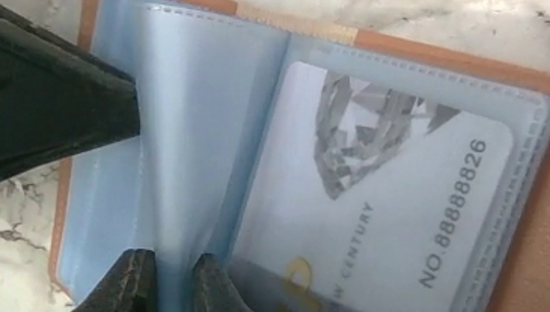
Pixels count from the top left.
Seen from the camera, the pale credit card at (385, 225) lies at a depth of 13.5 centimeters.
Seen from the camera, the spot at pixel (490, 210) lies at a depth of 12.7 centimeters.
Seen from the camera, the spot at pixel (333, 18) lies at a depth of 15.3 centimeters.
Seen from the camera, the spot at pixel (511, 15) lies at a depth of 13.2 centimeters.
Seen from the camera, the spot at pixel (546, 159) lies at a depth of 12.5 centimeters.
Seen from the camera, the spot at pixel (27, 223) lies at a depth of 22.8 centimeters.
